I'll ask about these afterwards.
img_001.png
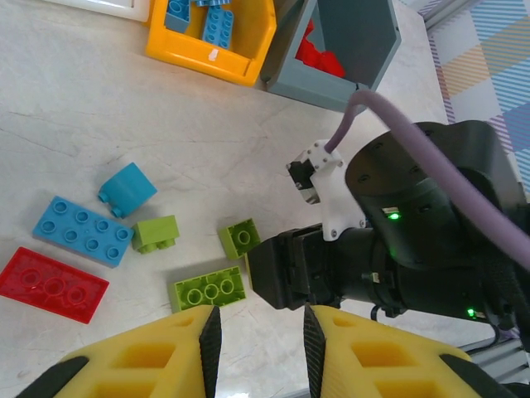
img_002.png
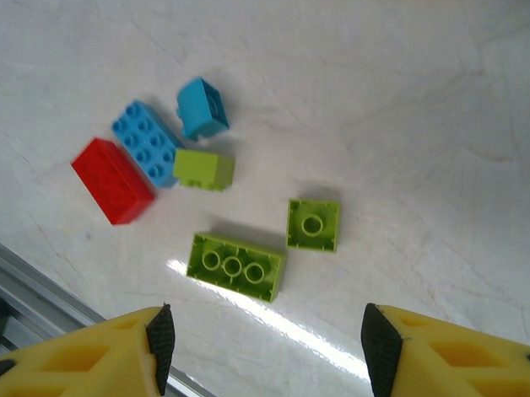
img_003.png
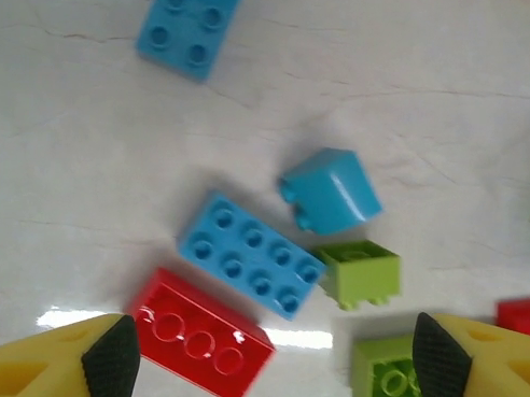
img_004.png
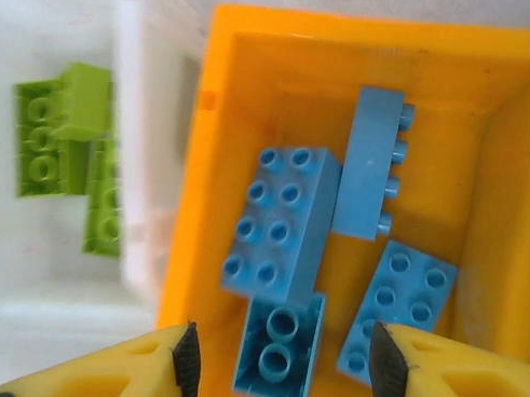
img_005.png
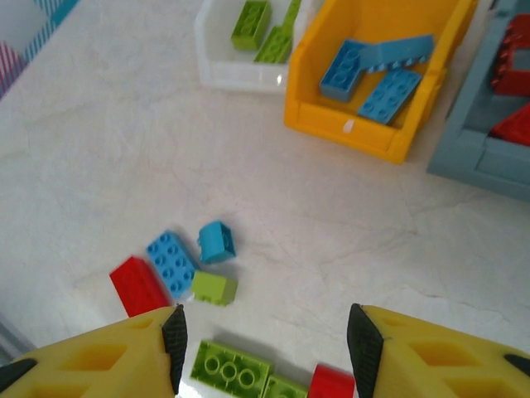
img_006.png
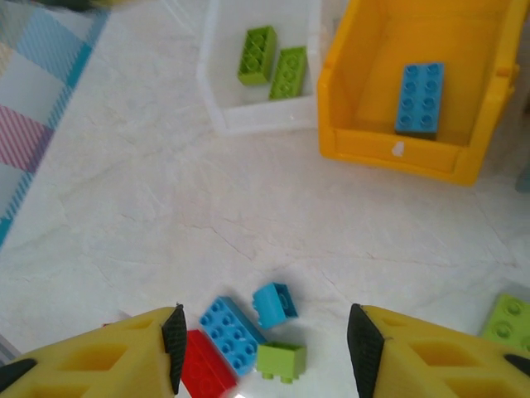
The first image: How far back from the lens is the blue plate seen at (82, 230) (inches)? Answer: 9.6
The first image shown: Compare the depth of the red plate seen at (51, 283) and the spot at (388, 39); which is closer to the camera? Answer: red plate seen at (51, 283)
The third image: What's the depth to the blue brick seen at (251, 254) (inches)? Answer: 7.5
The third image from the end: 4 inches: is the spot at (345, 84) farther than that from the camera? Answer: yes
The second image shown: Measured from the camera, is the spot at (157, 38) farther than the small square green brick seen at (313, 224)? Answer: yes
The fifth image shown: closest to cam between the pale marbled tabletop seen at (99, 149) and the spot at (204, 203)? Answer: spot at (204, 203)
